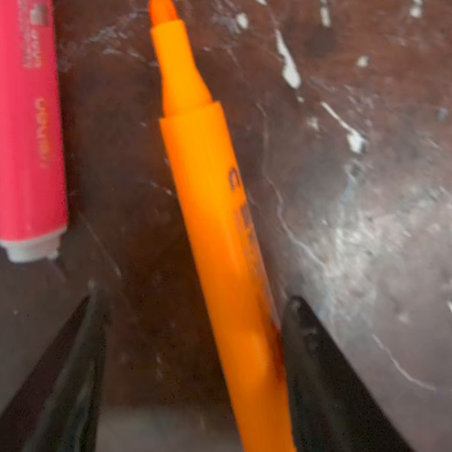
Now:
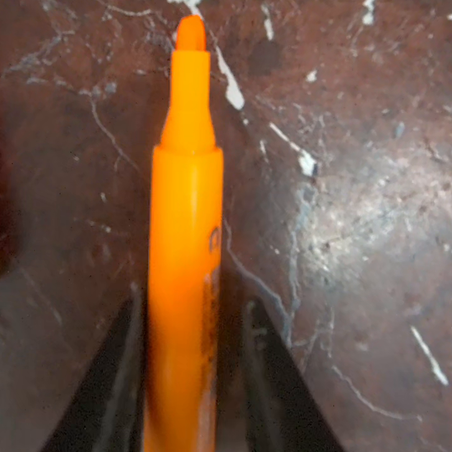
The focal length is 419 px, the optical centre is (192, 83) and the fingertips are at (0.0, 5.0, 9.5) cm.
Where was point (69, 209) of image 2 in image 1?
[135, 171]
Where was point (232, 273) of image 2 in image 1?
[281, 240]
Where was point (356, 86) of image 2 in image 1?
[403, 73]
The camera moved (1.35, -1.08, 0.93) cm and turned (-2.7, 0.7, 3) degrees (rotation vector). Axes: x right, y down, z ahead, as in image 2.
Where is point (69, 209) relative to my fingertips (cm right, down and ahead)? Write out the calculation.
In image 1: (135, 171)
Lens distortion: small
Corrected for the turn = (135, 171) rotated by (2.7, -0.7, -3) degrees = (134, 154)
Shift in x = 134 - 69 = 65 px
Pixels from centre = 134 - 192 = -58 px
Depth = (focal length · move right - pixels from centre · move ahead) / shift = (419 · 1.35 - (-58) · 0.93) / 65 = (565.65 - (-53.94)) / 65 = 619.59 / 65 = 9.5 cm
Right of the camera ≈ -2.8 cm
Down from the camera ≈ 2.7 cm
Offset = (right, down, depth) - fingertips = (-2.8, 2.7, 9.5) - (0.0, 5.0, 9.5) = (-2.8, -2.3, 0.0) cm
Between the fingers? no
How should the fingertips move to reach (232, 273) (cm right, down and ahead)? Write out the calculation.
In image 1: (281, 240)
Lens distortion: small
Corrected for the turn = (281, 240) rotated by (2.7, -0.7, -3) degrees = (282, 213)
Shift in y = 213 - 273 = -60 px
Pixels from centre = 213 - 83 = 130 px
Depth = (focal length · move down - pixels from centre · move ahead) / shift = (419 · (-1.08) - 130 · 0.93) / (-60) = (-452.52 - 120.9) / (-60) = -573.42 / (-60) = 9.6 cm
Right of the camera ≈ 0.9 cm
Down from the camera ≈ 4.1 cm
Offset = (right, down, depth) - fingertips = (0.9, 4.1, 9.6) - (0.0, 5.0, 9.5) = (0.9, -0.9, 0.1) cm
Between the fingers? yes
